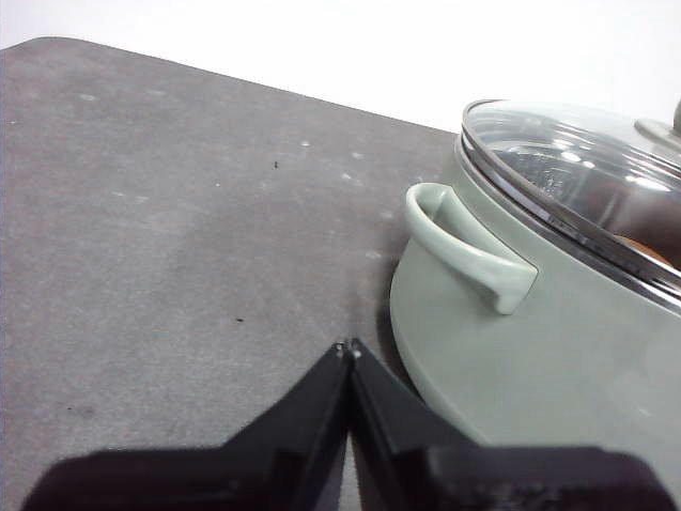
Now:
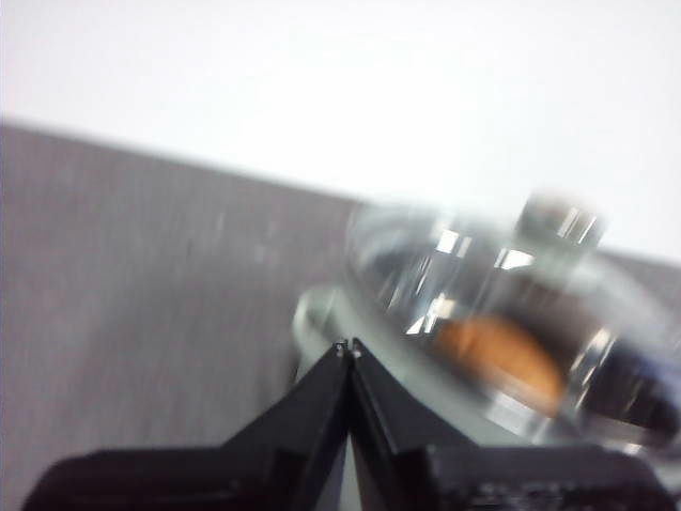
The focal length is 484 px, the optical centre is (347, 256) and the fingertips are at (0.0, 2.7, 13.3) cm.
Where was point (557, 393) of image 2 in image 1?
out of view
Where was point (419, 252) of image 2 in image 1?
[540, 157]
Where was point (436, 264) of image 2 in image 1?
[560, 172]
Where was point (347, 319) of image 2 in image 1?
[463, 212]
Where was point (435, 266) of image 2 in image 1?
[559, 174]
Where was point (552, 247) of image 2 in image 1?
out of view
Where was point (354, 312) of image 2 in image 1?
[471, 208]
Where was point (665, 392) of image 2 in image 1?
out of view
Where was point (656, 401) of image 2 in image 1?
out of view
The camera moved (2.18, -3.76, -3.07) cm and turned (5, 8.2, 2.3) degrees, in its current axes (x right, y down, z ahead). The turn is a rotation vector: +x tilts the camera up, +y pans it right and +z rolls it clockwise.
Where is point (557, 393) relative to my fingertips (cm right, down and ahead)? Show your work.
Match in image 1: out of view, so can't triangulate
Estimated depth ~ 30.4 cm
Right of the camera = (x - centre x) * depth / focal length = (557 - 347) * 30.4 / 484 = 13.2 cm
Down from the camera = (y - centre y) * depth / focal length = (393 - 256) * 30.4 / 484 = 8.6 cm
Offset = (right, down, depth) - fingertips = (13.2, 8.6, 30.4) - (0.0, 2.7, 13.3) = (13.2, 5.9, 17.1) cm
Is that point where the fingertips would close? no
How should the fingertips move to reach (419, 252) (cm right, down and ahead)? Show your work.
Match in image 1: (540, 157)
Lens distortion: small
Corrected for the turn = (540, 157) rotated by (-5, -8.2, -2.3) degrees = (458, 198)
Parallax in y = 198 - 252 = -54 px
Pixels from centre = 198 - 256 = -58 px
Depth = (focal length * move down - pixels from centre * move ahead) / parallax = (484 * (-3.76) - (-58) * (-3.07)) / (-54) = (-1819.84 - 178.06) / (-54) = -1997.9 / (-54) = 37.0 cm
Right of the camera = (x - centre x) * depth / focal length = (419 - 347) * 37.0 / 484 = 5.5 cm
Down from the camera = (y - centre y) * depth / focal length = (252 - 256) * 37.0 / 484 = -0.3 cm
Offset = (right, down, depth) - fingertips = (5.5, -0.3, 37.0) - (0.0, 2.7, 13.3) = (5.5, -3.0, 23.7) cm
Is that point where the fingertips would close? no
